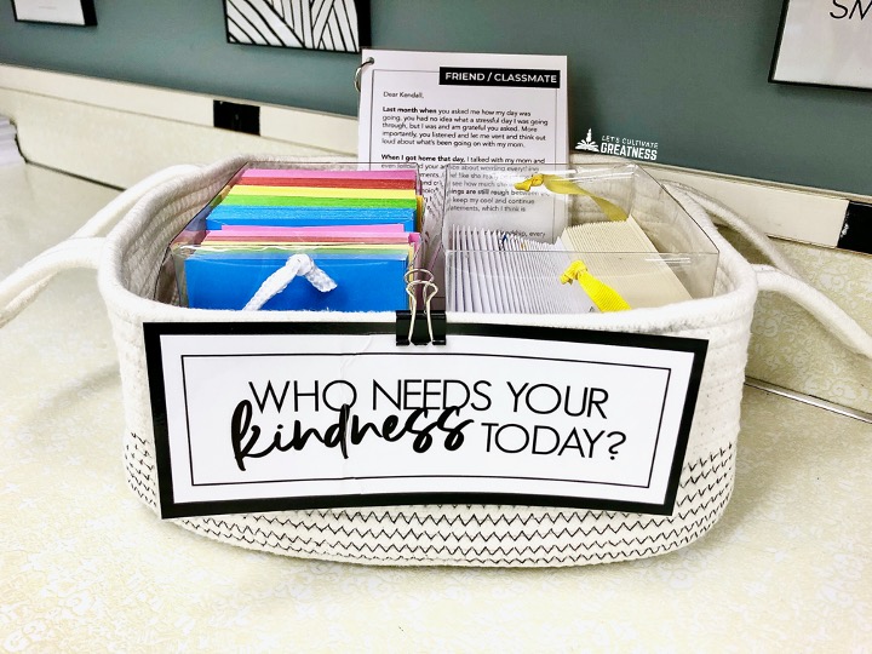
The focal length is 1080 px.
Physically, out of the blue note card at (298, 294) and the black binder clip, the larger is the blue note card.
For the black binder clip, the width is 2.4 cm.
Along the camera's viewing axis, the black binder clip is 55.3 cm out.
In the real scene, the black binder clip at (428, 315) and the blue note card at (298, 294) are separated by 10.1 cm, point to point.
